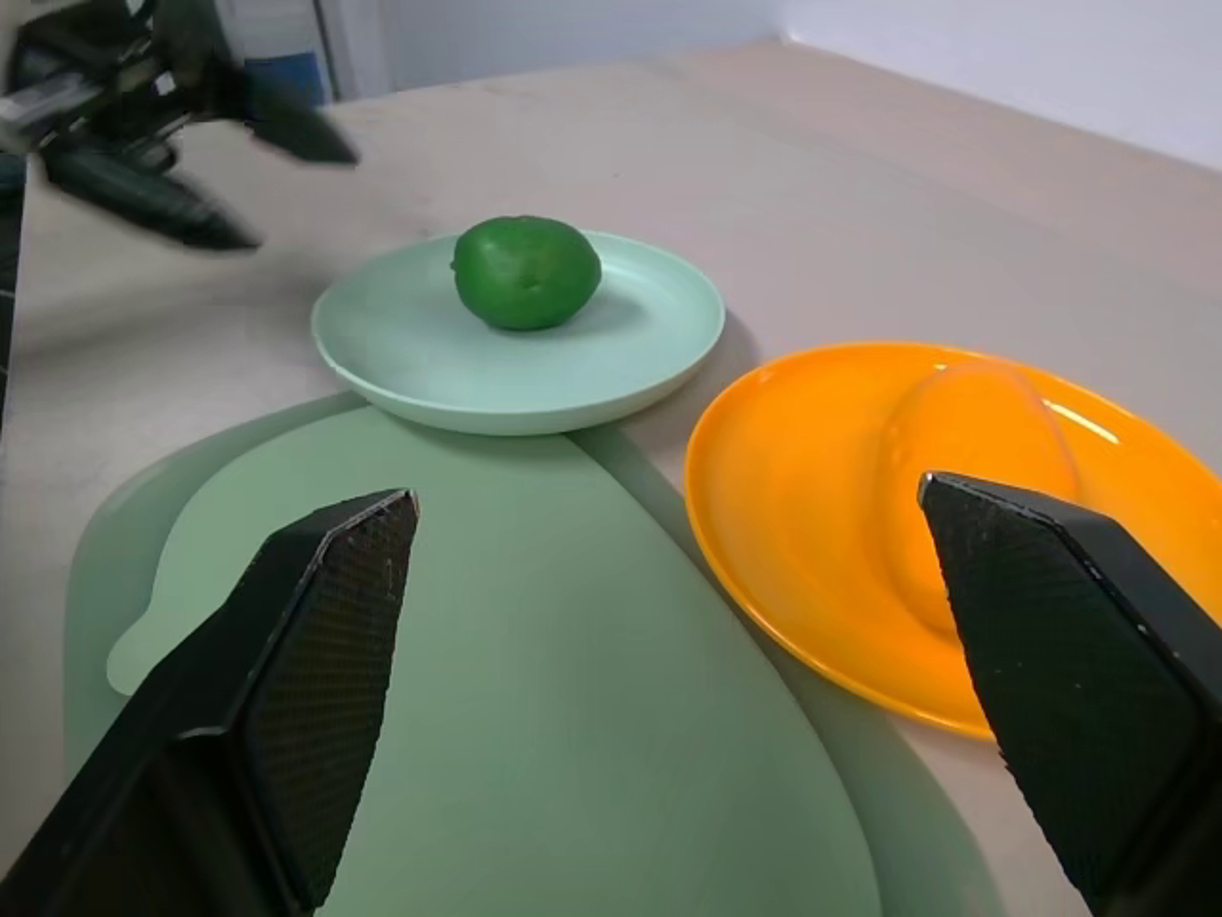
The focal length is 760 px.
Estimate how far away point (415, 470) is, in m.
0.298
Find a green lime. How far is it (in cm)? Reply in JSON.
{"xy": [527, 272], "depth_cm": 34.5}
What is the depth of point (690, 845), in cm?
18.9
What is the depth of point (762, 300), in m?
0.403
